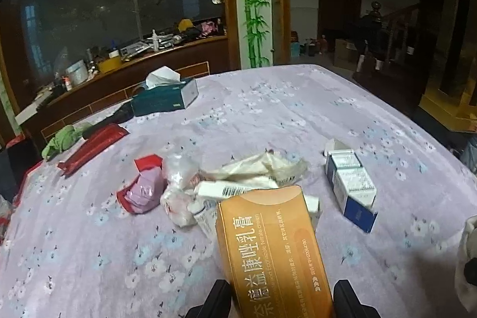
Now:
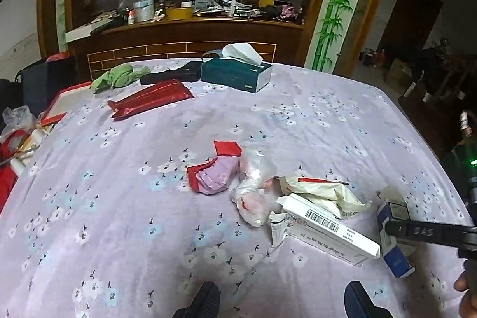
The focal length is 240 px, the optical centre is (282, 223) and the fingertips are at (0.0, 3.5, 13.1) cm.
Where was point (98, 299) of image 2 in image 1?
out of view
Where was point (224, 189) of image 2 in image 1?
[156, 202]
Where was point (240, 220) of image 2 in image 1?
[174, 226]
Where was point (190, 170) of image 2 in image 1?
[119, 194]
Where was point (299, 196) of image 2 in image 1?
[223, 181]
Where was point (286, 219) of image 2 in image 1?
[209, 207]
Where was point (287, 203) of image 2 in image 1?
[201, 189]
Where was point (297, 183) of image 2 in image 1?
[220, 169]
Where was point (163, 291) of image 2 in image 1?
[114, 316]
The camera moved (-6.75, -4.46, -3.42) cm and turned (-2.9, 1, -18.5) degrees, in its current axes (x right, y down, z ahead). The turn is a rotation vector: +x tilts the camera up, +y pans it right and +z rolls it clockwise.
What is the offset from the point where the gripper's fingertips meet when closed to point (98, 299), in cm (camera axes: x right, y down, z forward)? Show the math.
In image 1: out of view, so can't triangulate
Depth by eye ≈ 18.9 cm
Right of the camera ≈ -19.7 cm
Down from the camera ≈ 8.1 cm
Offset = (right, down, depth) - fingertips = (-19.7, 8.1, 18.9) - (0.0, 3.5, 13.1) = (-19.7, 4.6, 5.8) cm
Between the fingers? no
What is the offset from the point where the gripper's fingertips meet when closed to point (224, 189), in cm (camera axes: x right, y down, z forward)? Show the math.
In image 1: (156, 202)
Lens distortion: too large to triangulate
Depth by eye ≈ 28.8 cm
Right of the camera ≈ -7.3 cm
Down from the camera ≈ -4.2 cm
Offset = (right, down, depth) - fingertips = (-7.3, -4.2, 28.8) - (0.0, 3.5, 13.1) = (-7.3, -7.7, 15.7) cm
Between the fingers? no
